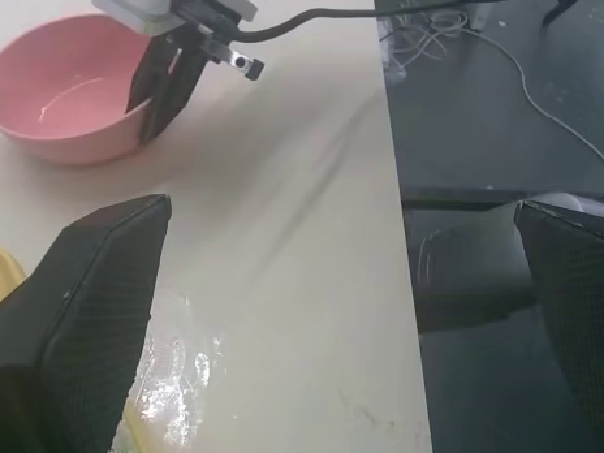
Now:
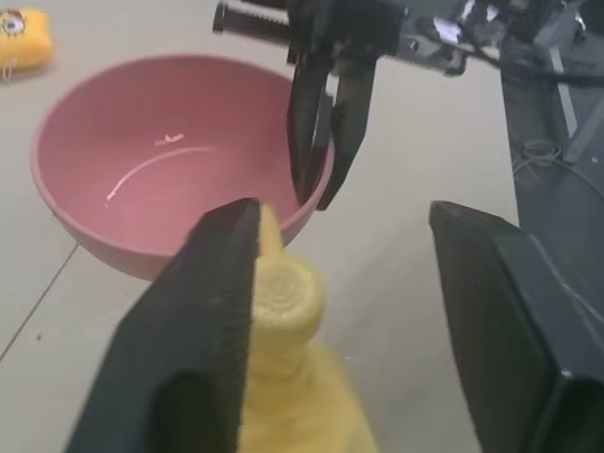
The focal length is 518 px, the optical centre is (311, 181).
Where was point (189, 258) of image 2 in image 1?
on the gripper
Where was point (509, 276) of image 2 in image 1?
on the gripper
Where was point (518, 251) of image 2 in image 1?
on the gripper
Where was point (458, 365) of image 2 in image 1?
on the gripper
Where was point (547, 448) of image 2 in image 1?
on the gripper
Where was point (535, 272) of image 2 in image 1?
on the gripper
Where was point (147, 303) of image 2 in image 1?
on the gripper
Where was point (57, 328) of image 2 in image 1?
out of view
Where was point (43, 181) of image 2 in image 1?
moved
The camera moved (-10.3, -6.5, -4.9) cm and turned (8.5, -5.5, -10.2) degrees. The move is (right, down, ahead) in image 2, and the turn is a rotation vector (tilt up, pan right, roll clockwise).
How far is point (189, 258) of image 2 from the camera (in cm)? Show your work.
In image 1: it moves with the camera, so can't triangulate
Depth ≈ 7.2 cm
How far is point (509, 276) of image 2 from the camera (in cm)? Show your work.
In image 1: it moves with the camera, so can't triangulate
Depth ≈ 6.6 cm
